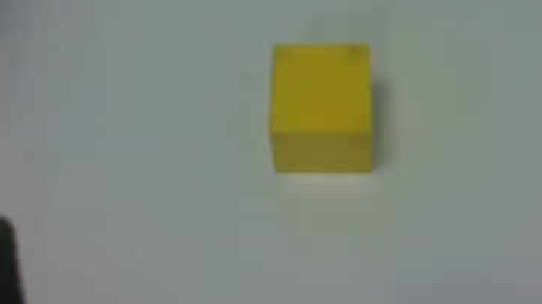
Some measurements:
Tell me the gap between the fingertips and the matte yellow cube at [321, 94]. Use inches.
9.3in.

